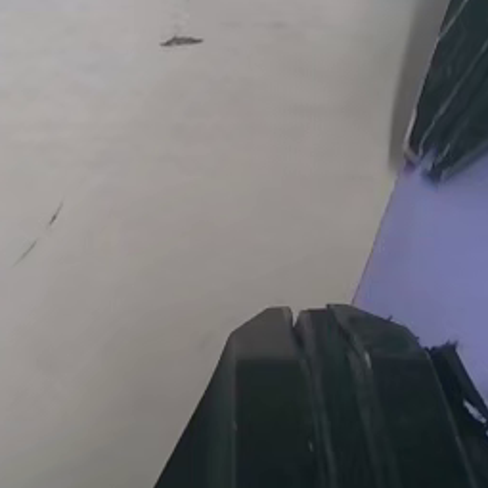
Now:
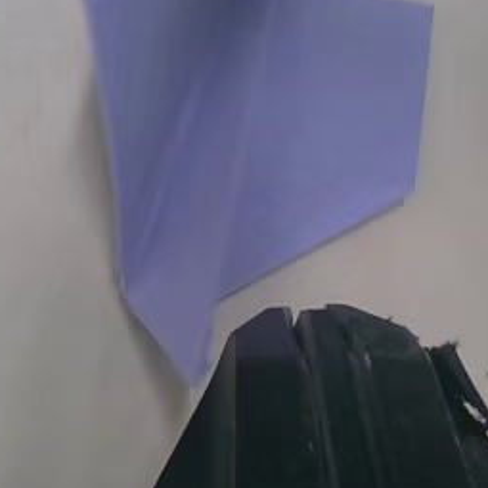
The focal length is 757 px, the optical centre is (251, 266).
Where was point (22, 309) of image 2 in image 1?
out of view
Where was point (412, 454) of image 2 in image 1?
on the gripper
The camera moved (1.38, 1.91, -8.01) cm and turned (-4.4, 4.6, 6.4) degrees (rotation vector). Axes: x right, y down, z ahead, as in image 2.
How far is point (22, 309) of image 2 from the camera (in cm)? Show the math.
Same point in image 1: out of view, so can't triangulate
Depth by eye ≈ 16.4 cm
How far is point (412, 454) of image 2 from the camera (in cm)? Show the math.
Same point in image 1: it moves with the camera, so can't triangulate
Depth by eye ≈ 6.3 cm
